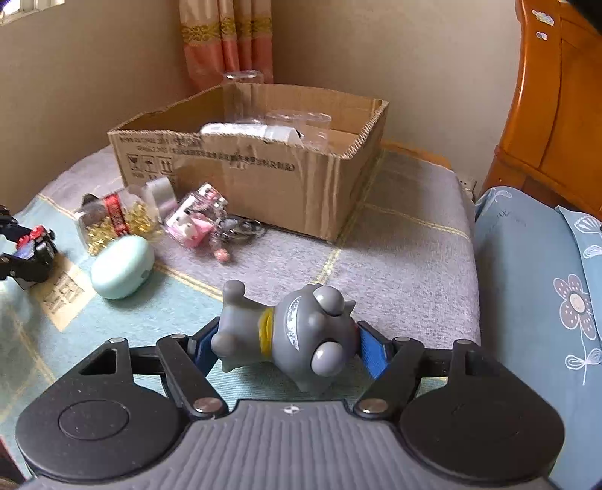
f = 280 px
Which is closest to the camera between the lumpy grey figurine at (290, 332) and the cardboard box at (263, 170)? lumpy grey figurine
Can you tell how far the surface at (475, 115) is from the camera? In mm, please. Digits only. 631
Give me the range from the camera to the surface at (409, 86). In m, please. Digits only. 0.686
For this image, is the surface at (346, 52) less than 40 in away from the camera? yes
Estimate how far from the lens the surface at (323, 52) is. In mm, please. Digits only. 733
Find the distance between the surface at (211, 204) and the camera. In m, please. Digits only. 0.205
